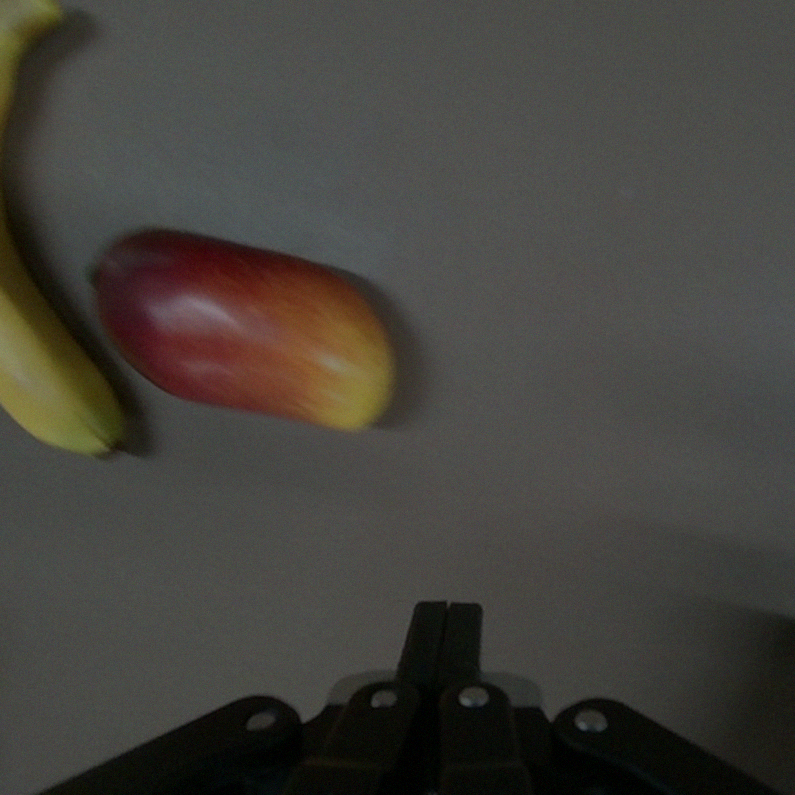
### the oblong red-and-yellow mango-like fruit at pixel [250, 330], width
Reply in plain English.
About 0.060 meters across.

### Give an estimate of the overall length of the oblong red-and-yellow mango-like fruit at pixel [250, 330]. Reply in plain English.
It's about 0.115 meters long.

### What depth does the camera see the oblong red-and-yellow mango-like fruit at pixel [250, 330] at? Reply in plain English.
Its depth is about 0.252 meters.

